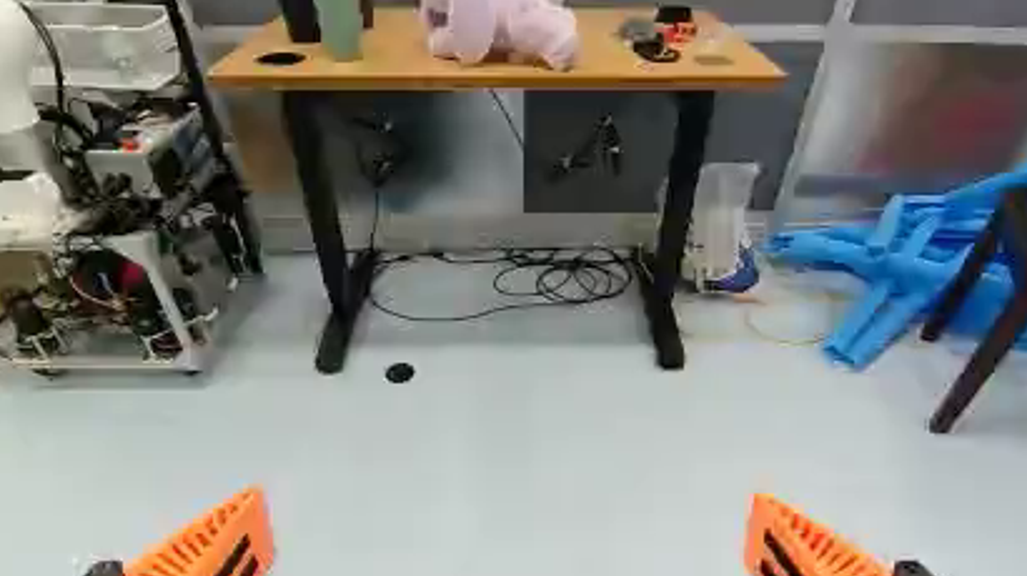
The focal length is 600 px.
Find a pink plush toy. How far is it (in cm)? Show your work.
Location: (474, 16)
Edges: (420, 0), (565, 8)
Size in pixels = √((565 - 420)² + (8 - 0)²) = 145 px
True size ≈ 27.4 cm
Distance = focal length · true size / size in pixels = 600 · 27.4 / 145 = 113.4 cm
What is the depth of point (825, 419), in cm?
142.9
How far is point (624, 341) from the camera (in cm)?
165.4
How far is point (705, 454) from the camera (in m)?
1.343
